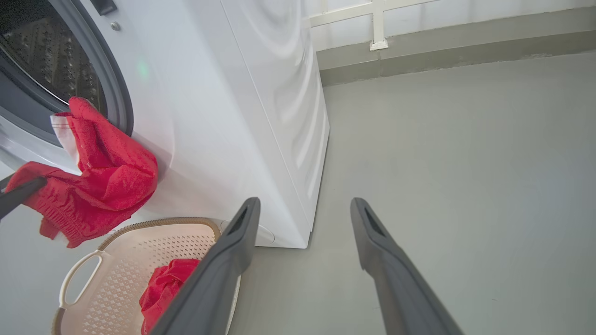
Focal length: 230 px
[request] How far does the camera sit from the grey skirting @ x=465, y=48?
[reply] 864 mm.
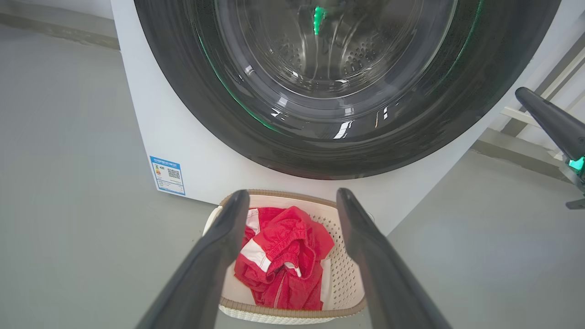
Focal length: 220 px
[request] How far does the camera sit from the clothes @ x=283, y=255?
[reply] 407 mm.
